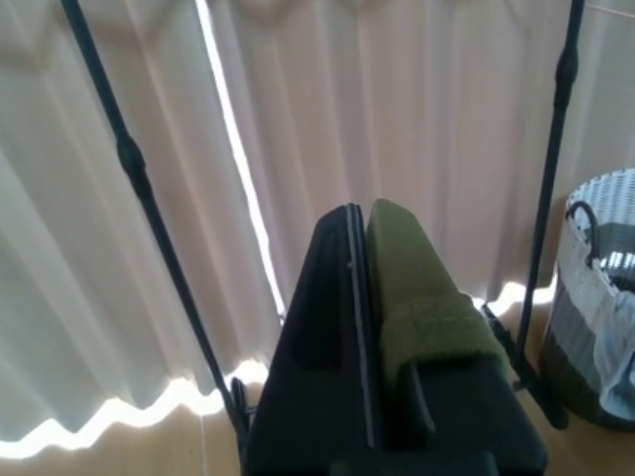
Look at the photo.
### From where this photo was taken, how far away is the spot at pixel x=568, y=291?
~103.2 centimeters

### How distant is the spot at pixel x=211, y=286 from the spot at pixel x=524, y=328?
~77.9 centimeters

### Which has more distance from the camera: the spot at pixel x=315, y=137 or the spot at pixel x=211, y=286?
the spot at pixel x=211, y=286

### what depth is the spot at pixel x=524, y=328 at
~120.8 centimeters

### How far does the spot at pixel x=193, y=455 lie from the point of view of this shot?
~123.8 centimeters

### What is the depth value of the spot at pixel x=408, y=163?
~108.3 centimeters

